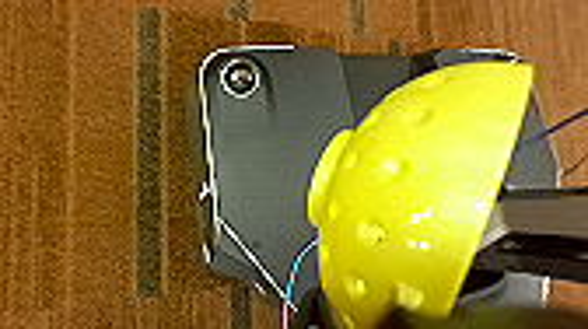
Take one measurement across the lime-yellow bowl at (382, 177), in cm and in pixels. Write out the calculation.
Real size ≈ 5.0 cm
Opposite edges: (323, 157), (489, 213)
Size in pixels = √((489 - 323)² + (213 - 157)²) = 175 px
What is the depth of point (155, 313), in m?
0.66
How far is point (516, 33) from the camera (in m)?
1.07
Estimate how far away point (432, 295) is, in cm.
8.0
